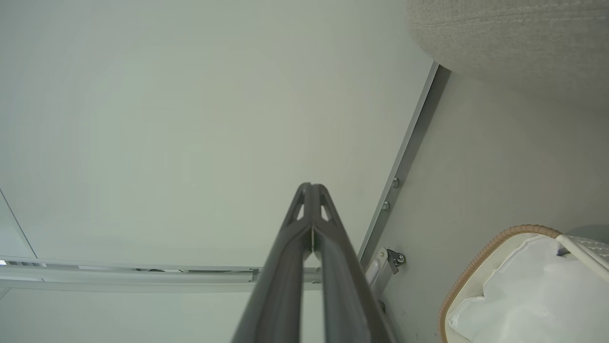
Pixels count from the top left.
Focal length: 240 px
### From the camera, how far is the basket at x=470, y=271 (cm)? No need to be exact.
38

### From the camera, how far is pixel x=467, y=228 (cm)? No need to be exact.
55

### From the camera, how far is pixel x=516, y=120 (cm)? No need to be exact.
46

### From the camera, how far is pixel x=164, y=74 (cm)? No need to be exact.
55

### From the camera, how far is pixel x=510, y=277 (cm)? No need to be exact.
36

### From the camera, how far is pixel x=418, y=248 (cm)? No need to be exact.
71

